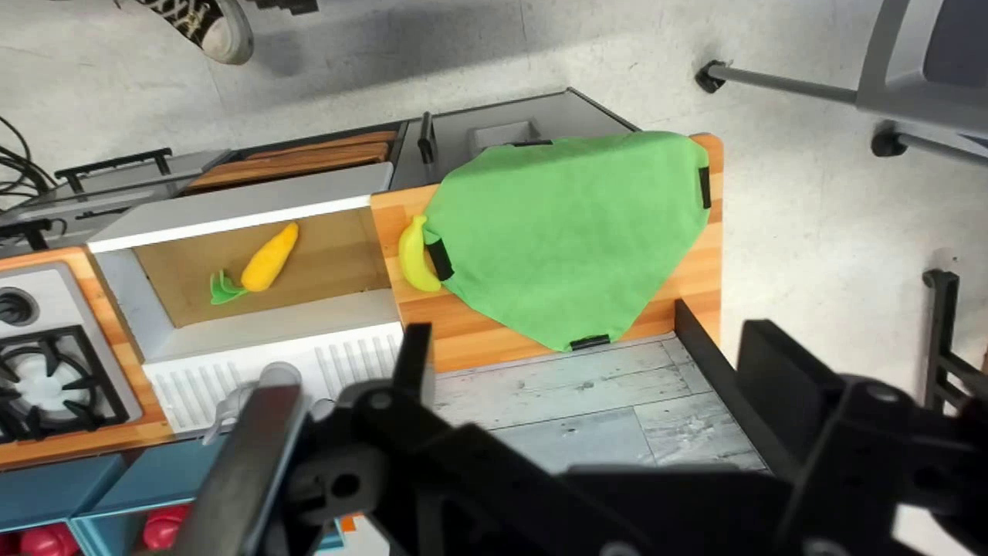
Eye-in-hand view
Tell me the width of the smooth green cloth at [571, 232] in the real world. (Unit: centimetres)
My estimate is 36.3 centimetres.
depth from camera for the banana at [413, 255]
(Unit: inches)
Approximately 25.4 inches.
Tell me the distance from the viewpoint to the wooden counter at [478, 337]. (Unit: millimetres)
About 717 millimetres from the camera.
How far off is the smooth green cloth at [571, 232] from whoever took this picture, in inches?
The smooth green cloth at [571, 232] sits about 26.4 inches away.
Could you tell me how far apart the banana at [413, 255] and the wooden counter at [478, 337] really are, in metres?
Best guess: 0.144 metres.
